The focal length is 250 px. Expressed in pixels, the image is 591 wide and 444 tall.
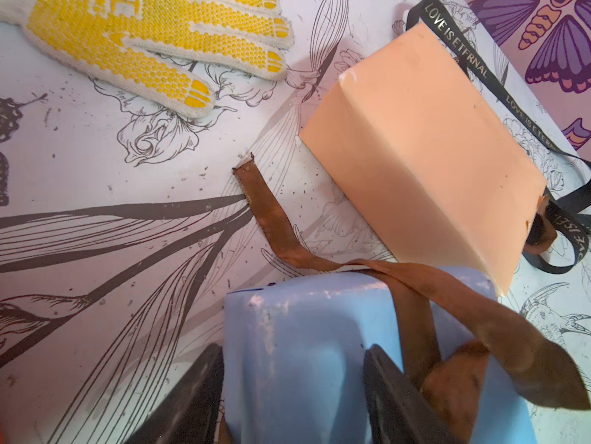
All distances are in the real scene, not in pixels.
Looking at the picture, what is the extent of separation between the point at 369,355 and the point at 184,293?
110mm

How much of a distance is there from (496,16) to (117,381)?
63.7 centimetres

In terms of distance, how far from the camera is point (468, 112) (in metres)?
0.193

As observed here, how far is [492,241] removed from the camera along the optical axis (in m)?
0.165

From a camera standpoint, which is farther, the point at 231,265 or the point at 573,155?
the point at 573,155

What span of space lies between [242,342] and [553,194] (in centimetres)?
44.2

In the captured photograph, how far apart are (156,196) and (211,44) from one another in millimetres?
119

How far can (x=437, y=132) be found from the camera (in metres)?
0.173

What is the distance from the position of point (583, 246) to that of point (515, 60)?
0.324 meters

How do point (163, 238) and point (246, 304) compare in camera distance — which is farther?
point (163, 238)

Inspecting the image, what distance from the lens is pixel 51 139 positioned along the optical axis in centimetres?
14.4

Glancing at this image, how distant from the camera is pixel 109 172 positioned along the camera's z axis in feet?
0.495

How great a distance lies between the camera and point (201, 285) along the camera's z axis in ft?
0.506

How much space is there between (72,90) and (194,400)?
0.619 feet

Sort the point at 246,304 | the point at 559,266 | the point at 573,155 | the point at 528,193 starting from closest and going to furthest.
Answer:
the point at 246,304 < the point at 528,193 < the point at 559,266 < the point at 573,155

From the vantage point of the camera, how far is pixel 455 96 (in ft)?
0.630

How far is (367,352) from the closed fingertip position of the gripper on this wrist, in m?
0.028

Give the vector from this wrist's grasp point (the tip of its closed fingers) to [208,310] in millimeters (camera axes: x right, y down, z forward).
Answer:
(-52, 1, 56)

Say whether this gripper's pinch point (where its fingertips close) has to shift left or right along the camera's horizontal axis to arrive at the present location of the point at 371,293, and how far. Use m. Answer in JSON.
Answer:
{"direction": "right", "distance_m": 0.032}

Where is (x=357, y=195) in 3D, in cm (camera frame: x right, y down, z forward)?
(4.9, -2.0, 19.9)

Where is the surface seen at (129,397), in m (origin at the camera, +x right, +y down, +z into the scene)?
(-0.086, 0.085, 0.129)

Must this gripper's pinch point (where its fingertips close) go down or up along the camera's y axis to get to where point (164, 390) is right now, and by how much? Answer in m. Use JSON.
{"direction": "down", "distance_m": 0.036}

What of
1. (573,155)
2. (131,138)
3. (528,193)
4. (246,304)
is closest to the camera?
(246,304)

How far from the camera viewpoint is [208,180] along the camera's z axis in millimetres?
172

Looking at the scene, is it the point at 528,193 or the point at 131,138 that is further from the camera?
the point at 528,193

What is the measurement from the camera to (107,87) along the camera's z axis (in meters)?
0.162

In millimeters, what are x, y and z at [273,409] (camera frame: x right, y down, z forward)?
(-7, 56, 80)
